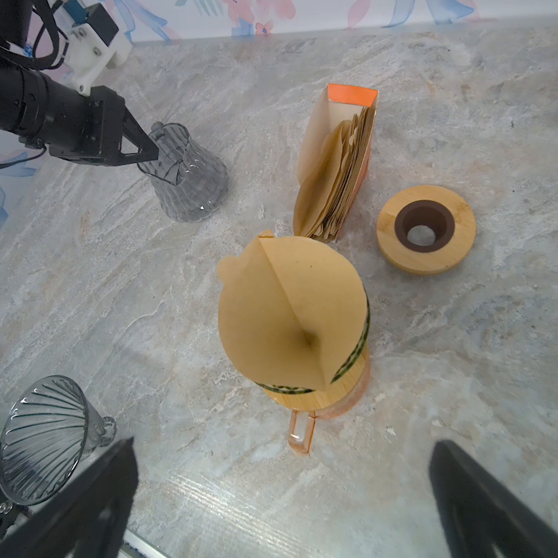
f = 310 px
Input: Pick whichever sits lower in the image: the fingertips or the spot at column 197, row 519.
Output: The spot at column 197, row 519.
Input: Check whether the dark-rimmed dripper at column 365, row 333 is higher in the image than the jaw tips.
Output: Yes.
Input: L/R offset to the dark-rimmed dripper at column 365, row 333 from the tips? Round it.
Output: 0.05 m right.
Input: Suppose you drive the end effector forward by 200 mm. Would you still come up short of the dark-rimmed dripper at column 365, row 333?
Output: No.
